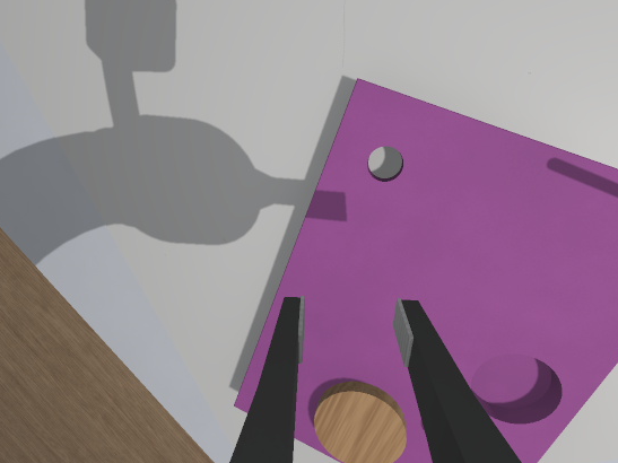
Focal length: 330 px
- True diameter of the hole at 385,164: 0.7 inches
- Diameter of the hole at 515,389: 1.7 inches
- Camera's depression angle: 70 deg
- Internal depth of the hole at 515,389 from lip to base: 0.5 inches
